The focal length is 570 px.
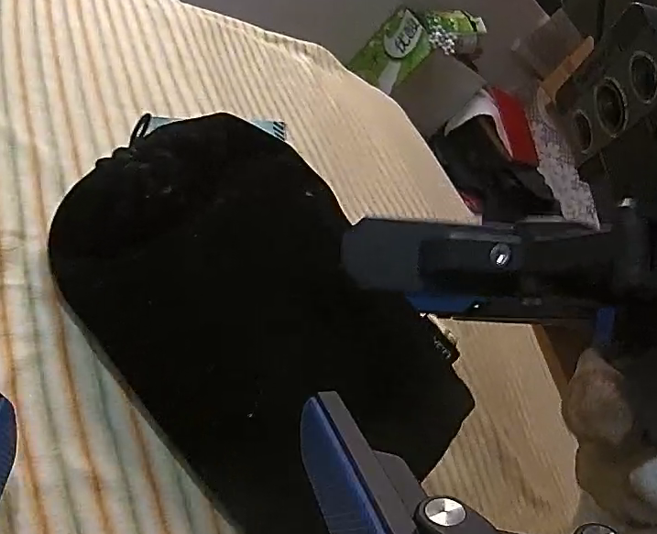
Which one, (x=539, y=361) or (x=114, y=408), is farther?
(x=539, y=361)

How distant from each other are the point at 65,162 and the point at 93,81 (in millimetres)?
62

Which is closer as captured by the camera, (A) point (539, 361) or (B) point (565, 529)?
(B) point (565, 529)

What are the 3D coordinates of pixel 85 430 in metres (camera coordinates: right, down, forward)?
(-0.068, 0.049, 0.147)

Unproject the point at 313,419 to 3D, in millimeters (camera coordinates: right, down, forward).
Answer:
(-2, 30, 110)

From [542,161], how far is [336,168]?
1011 millimetres

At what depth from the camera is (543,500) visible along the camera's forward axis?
1.058 feet

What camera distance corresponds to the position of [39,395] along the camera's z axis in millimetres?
142

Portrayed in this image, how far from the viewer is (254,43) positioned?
0.38 m

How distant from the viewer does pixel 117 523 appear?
139mm

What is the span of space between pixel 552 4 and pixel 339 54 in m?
1.56

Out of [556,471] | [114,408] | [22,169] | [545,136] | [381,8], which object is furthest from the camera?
[545,136]

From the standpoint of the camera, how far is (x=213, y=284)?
0.538ft

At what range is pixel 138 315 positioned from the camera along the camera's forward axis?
157 millimetres

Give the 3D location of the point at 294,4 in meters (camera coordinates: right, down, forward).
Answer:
(-0.033, -0.410, 0.818)

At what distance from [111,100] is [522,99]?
1.18m

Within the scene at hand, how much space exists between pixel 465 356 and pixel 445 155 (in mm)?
793

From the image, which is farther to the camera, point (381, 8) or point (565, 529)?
point (381, 8)

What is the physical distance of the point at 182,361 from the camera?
0.16 metres

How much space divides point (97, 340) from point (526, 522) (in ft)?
0.87

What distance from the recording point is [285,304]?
17.2 cm

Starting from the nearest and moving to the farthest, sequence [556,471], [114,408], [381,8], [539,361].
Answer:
1. [114,408]
2. [556,471]
3. [539,361]
4. [381,8]

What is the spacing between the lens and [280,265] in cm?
17.4
